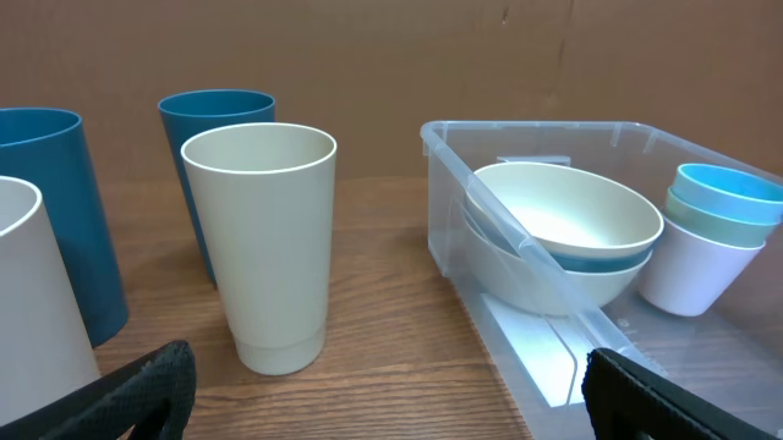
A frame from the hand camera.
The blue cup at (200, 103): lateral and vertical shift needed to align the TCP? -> left: 16.5 centimeters / up: 1.4 centimeters
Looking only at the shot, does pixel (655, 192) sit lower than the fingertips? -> no
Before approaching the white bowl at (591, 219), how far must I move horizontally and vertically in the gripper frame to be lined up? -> right: 20.1 centimeters / down: 10.3 centimeters
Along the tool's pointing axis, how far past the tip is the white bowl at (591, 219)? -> around 29.2 centimeters
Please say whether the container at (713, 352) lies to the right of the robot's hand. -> yes
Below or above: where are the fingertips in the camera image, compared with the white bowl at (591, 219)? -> below
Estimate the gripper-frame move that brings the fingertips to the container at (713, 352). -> right: 27.2 centimeters / down: 17.4 centimeters / forward: 18.0 centimeters
